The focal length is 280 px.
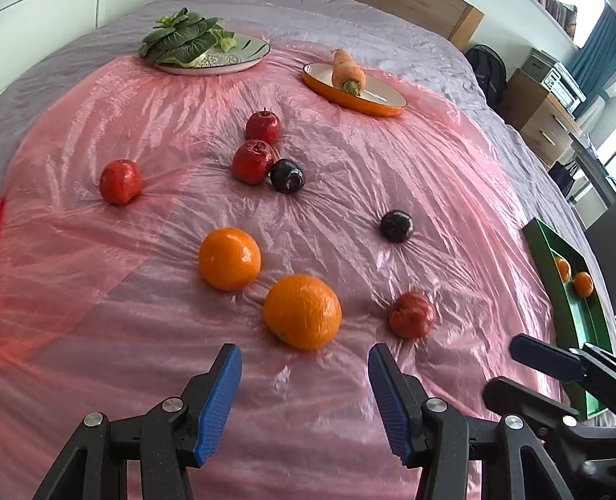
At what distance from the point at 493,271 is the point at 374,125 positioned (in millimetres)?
222

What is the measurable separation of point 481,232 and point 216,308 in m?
0.267

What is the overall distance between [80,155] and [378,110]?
35.7cm

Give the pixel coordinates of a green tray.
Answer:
(577, 298)

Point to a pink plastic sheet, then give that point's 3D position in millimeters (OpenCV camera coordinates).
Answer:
(462, 188), at (186, -79, 301)

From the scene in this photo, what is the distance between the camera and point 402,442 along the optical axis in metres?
0.063

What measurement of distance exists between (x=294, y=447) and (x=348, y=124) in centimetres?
31.1

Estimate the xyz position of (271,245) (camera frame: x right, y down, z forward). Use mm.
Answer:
(-24, -3, 189)

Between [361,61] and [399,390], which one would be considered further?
[361,61]

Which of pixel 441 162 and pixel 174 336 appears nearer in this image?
pixel 174 336

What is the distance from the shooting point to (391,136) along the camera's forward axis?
317mm

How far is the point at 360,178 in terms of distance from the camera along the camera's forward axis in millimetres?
249

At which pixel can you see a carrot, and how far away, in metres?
(349, 75), 0.341 metres

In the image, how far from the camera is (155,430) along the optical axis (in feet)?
0.187

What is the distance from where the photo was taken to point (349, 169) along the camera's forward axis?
250 millimetres

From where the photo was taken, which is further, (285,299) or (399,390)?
(285,299)

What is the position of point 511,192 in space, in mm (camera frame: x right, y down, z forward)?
(353, -109, 392)

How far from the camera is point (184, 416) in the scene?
67 mm

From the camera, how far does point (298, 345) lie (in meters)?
0.148

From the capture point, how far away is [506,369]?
18.2 cm
